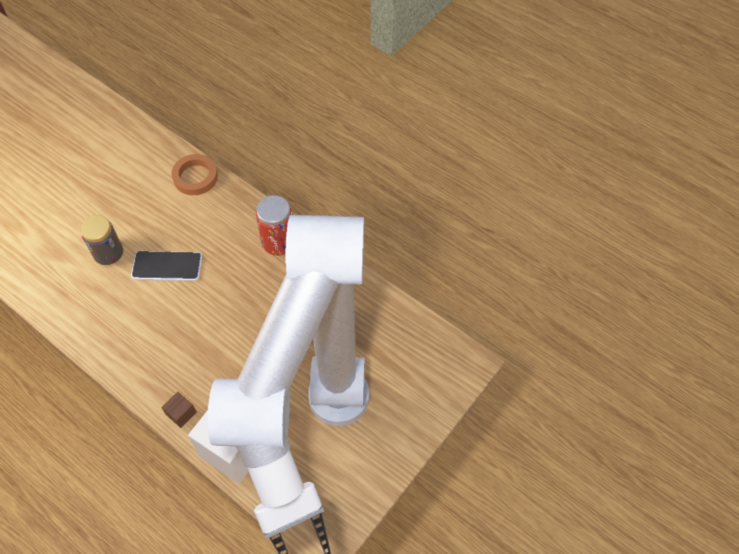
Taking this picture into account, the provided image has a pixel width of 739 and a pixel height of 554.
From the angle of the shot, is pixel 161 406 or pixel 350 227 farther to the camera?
pixel 161 406

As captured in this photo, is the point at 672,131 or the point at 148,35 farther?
the point at 148,35

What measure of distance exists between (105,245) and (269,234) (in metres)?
0.372

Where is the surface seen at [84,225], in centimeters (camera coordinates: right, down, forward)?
(-64.4, -11.6, 183.8)

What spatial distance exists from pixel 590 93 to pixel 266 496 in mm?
2449

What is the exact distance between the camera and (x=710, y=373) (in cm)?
258.3

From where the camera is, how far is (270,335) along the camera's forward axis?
1.165 metres

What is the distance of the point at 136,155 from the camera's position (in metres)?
2.085

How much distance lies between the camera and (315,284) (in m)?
1.153

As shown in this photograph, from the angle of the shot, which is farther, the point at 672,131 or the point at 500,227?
the point at 672,131

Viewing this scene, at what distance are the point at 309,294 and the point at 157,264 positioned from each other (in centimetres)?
86.5

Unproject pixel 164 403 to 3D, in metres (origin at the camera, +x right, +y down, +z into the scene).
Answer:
(-0.427, 0.265, 1.696)

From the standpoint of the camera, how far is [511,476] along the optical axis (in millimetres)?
2412

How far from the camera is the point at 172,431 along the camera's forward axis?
1.715m

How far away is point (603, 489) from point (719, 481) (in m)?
0.347

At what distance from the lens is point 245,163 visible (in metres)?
2.994

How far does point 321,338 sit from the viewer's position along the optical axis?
1393mm
